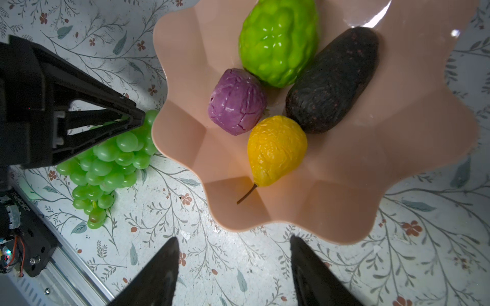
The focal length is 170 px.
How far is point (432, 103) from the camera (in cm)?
12.9
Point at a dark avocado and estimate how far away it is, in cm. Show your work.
Pixel: (325, 91)
Edge pixels: (312, 60), (358, 96)
Size in pixels = sqrt((358 - 312)**2 + (96 - 60)**2) = 58 px
Actual size ~ 4.6 cm
Depth = focal length * actual size / size in pixels = 170 * 4.6 / 58 = 13.5 cm
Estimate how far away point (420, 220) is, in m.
0.173
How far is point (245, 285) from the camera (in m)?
0.209
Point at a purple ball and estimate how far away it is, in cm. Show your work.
Pixel: (239, 99)
Edge pixels: (215, 87), (260, 117)
Size in pixels = sqrt((260 - 215)**2 + (117 - 87)**2) = 54 px
Actual size ~ 4.8 cm
Depth = focal length * actual size / size in pixels = 170 * 4.8 / 54 = 15.1 cm
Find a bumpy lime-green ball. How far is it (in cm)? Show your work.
Pixel: (278, 45)
Edge pixels: (239, 43), (317, 43)
Size in pixels = 317 - 239 = 78 px
Actual size ~ 6.4 cm
Depth = focal length * actual size / size in pixels = 170 * 6.4 / 78 = 13.9 cm
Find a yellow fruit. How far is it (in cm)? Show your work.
Pixel: (278, 142)
Edge pixels: (250, 134), (278, 179)
Size in pixels = sqrt((278 - 250)**2 + (179 - 134)**2) = 53 px
Actual size ~ 4.4 cm
Depth = focal length * actual size / size in pixels = 170 * 4.4 / 53 = 14.1 cm
